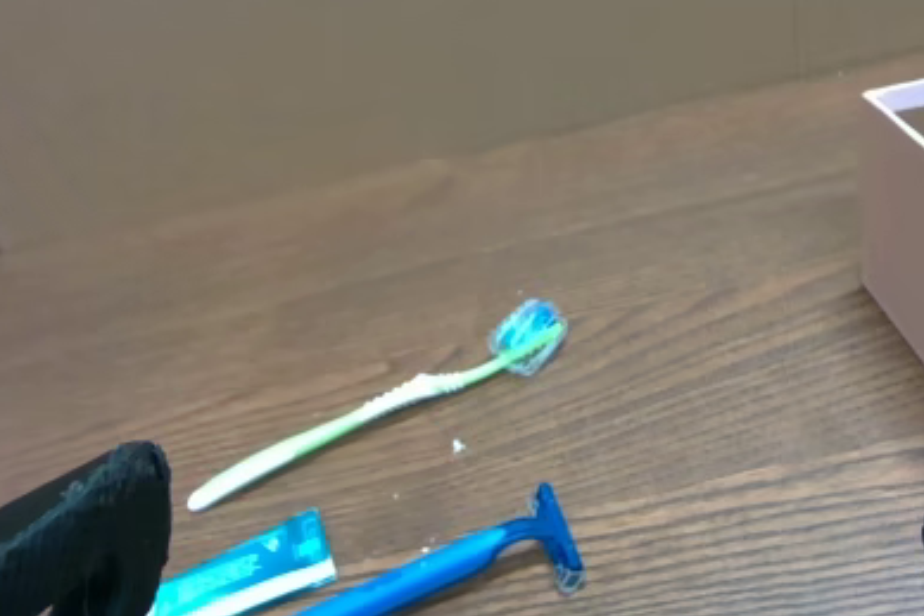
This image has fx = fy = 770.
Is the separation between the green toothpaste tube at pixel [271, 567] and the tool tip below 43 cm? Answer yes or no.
Yes
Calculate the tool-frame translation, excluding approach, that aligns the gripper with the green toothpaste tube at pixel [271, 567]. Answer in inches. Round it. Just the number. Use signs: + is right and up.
(-4, -7)
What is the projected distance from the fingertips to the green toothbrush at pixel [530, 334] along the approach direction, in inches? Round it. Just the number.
10
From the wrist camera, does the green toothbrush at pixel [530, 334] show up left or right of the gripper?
left
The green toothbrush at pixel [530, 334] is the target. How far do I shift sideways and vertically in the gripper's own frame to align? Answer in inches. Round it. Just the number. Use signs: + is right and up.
(-1, -6)
